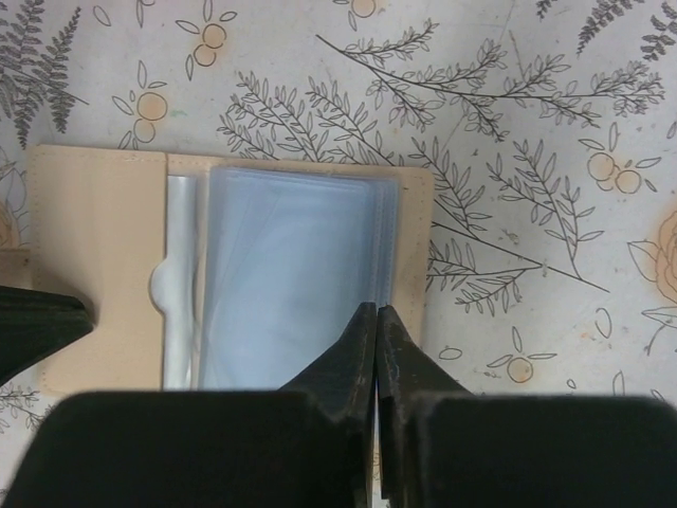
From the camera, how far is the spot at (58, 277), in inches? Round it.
Somewhere near 8 in.
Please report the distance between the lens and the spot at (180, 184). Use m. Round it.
Roughly 0.18 m.
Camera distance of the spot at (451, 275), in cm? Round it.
Estimated at 16 cm.
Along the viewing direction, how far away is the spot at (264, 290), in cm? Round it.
The spot at (264, 290) sits about 17 cm away.
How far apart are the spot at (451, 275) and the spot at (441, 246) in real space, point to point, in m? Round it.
The distance is about 0.01 m.
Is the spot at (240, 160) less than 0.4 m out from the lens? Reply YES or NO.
YES
